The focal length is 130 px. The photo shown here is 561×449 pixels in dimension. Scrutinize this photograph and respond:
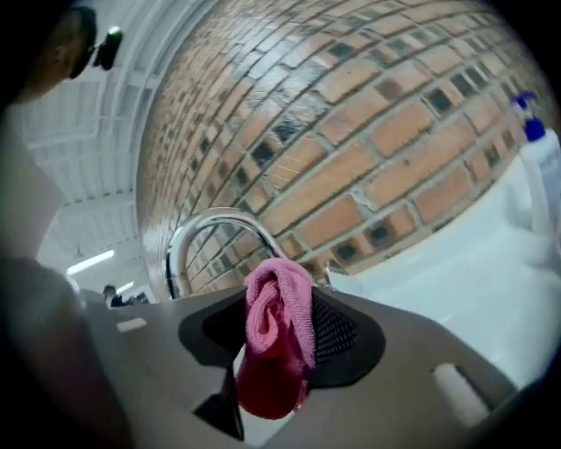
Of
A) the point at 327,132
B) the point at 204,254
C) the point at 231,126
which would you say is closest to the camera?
the point at 327,132

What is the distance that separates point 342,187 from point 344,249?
0.106 metres

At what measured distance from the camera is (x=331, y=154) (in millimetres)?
189

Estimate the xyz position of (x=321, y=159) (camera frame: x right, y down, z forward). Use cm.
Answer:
(6.4, -10.4, 19.9)

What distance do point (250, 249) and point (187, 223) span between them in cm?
20.8

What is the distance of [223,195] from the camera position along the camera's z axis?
32.5 centimetres

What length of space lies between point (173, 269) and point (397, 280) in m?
0.290

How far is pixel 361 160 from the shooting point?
0.171m

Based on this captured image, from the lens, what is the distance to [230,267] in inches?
15.21

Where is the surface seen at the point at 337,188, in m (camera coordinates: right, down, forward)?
(0.089, -0.054, 0.199)

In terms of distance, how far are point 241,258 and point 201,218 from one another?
0.767 ft

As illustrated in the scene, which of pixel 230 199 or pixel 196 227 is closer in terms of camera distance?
pixel 196 227

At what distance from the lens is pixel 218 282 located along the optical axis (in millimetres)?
451

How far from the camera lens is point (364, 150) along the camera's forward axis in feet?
0.541

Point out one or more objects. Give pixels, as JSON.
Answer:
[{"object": "cloth", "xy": [278, 338]}]

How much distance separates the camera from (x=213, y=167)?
32.1 cm

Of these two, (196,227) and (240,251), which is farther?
(240,251)

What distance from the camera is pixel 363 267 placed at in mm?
207
